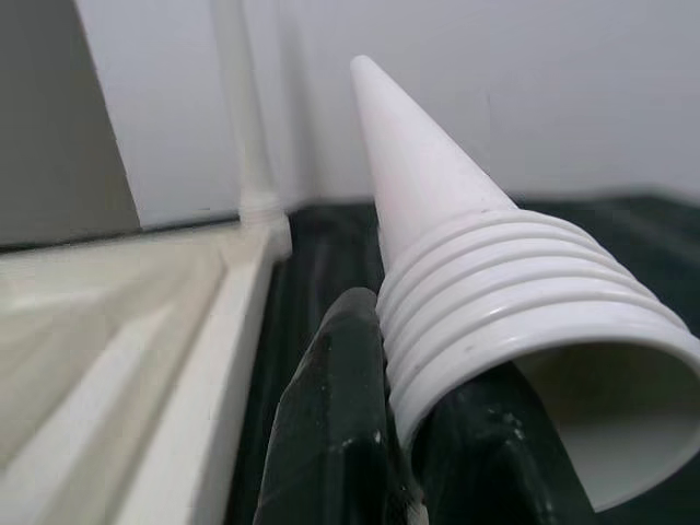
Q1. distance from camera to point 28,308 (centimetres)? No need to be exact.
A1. 41

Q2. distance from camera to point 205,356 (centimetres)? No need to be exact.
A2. 30

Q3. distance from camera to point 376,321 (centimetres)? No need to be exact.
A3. 7

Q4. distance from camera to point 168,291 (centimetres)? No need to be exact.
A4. 42

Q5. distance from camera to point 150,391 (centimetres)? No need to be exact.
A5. 27

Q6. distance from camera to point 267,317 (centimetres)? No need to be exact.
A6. 37

